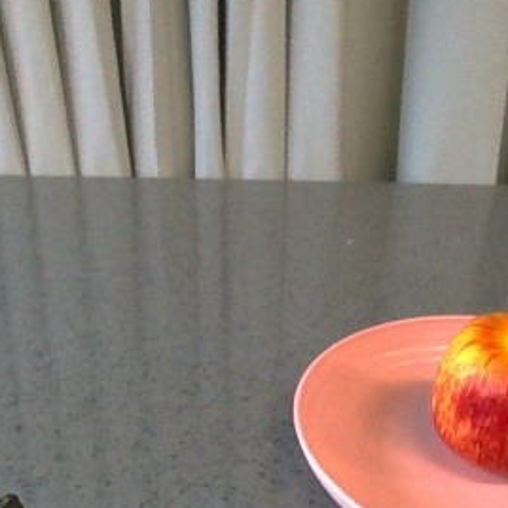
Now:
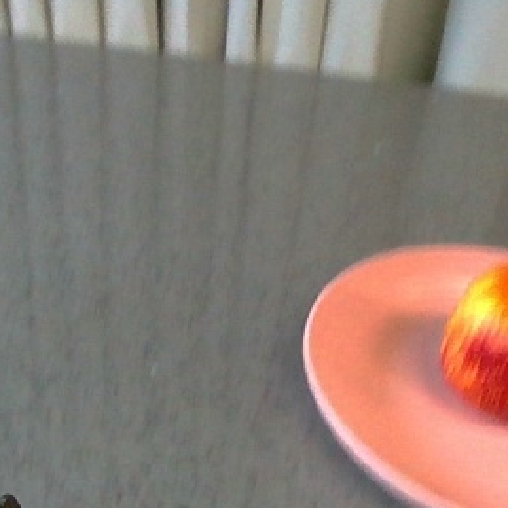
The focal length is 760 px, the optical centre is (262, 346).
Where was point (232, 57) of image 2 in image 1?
[202, 175]
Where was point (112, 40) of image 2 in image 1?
[87, 171]
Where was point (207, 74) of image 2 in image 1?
[179, 190]
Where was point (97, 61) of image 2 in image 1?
[73, 188]
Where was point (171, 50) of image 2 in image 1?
[143, 174]
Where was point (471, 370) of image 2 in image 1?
[464, 423]
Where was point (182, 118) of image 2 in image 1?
[158, 232]
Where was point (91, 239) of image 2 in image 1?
[76, 346]
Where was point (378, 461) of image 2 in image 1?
out of view
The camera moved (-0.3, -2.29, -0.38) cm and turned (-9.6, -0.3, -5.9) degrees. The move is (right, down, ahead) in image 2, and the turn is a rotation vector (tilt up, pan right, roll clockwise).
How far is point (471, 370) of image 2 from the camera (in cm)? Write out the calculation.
Match in image 1: (464, 423)
Lens distortion: small
With the camera's turn undone = (464, 423) rotated by (9.6, 0.3, 5.9) degrees = (465, 316)
Disparity in y = 316 - 370 = -54 px
Pixels from centre = 316 - 346 = -30 px
Depth = (focal length × move down - pixels from centre × move ahead) / disparity = (760 × (-2.29) - (-30) × (-0.38)) / (-54) = (-1740.4 - 11.4) / (-54) = -1751.8 / (-54) = 32.4 cm
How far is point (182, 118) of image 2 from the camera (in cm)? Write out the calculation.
Match in image 1: (158, 232)
Lens distortion: small
With the camera's turn undone = (158, 232) rotated by (9.6, 0.3, 5.9) degrees = (177, 87)
Disparity in y = 87 - 118 = -31 px
Pixels from centre = 87 - 346 = -259 px
Depth = (focal length × move down - pixels from centre × move ahead) / disparity = (760 × (-2.29) - (-259) × (-0.38)) / (-31) = (-1740.4 - 98.42) / (-31) = -1838.82 / (-31) = 59.3 cm
